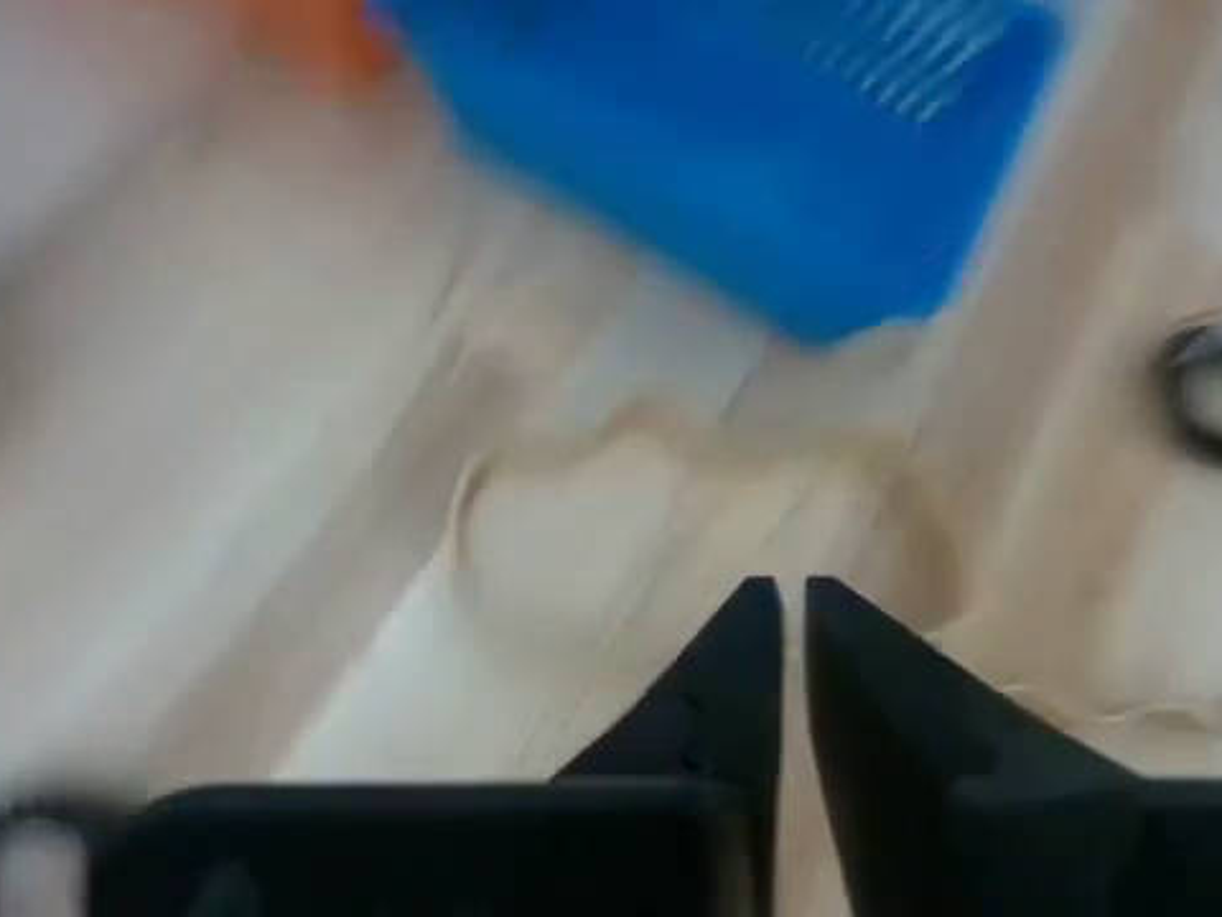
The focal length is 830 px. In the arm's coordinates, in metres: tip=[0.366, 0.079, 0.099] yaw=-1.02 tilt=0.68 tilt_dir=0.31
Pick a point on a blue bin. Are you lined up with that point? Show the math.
Blue bin: at (782, 131)
Spot straight below the gripper: (681, 671)
Gap right in the picture ≈ 0.030 m
Gap up in the picture ≈ 0.169 m
Picture right, in the arm's axes = (cos(yaw), sin(yaw)) = (cos(-1.02), sin(-1.02)) = (0.523, -0.852)
Picture up, in the arm's axes = (-sin(yaw), cos(yaw)) = (0.852, 0.523)
Move = gap right * picture right + gap up * picture up = 0.030 * (0.523, -0.852) + 0.169 * (0.852, 0.523) = (0.160, 0.063) m
Target = tip + move = (0.366, 0.079) + (0.160, 0.063) = (0.526, 0.142) m
Distance to move = sqrt(0.160^2 + 0.063^2) = 0.172 m
Lined up (within 0.02 m)? 0.172 >= 0.02, so no
